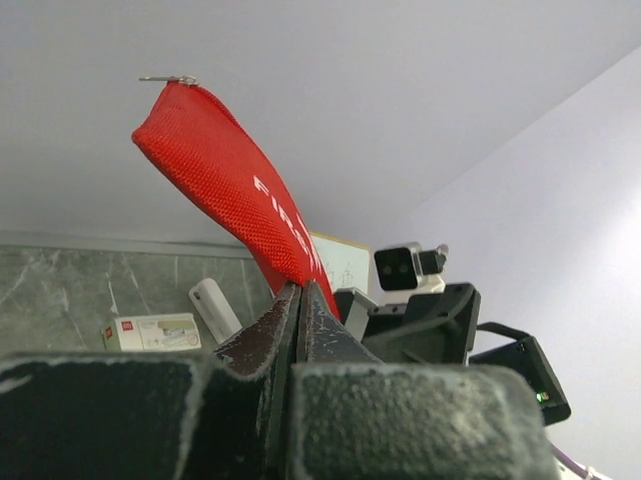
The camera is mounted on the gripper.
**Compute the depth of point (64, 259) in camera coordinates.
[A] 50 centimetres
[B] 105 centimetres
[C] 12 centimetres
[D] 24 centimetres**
A

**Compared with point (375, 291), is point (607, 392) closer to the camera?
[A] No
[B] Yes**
B

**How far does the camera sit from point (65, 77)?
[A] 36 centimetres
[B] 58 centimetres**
A

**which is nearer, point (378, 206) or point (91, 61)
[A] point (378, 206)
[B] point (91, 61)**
B

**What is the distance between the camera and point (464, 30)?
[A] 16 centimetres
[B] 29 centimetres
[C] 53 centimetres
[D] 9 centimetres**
C

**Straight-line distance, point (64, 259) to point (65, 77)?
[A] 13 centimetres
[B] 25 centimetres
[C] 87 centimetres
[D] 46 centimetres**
B

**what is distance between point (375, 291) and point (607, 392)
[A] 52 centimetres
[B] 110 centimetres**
A

